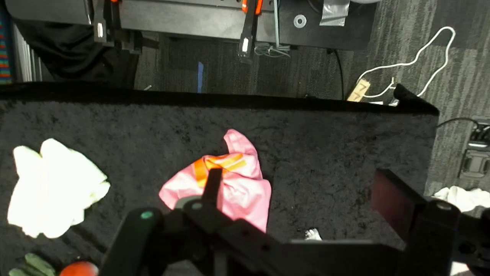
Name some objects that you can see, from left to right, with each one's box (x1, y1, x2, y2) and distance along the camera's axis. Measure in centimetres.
- black fabric: [0, 84, 438, 275], 53.1 cm
- white cloth: [7, 139, 110, 238], 54.0 cm
- black fabric: [15, 19, 138, 89], 145.5 cm
- pink cloth: [159, 129, 271, 232], 49.4 cm
- wooden block: [347, 79, 370, 102], 140.5 cm
- white cloth: [433, 186, 490, 212], 147.5 cm

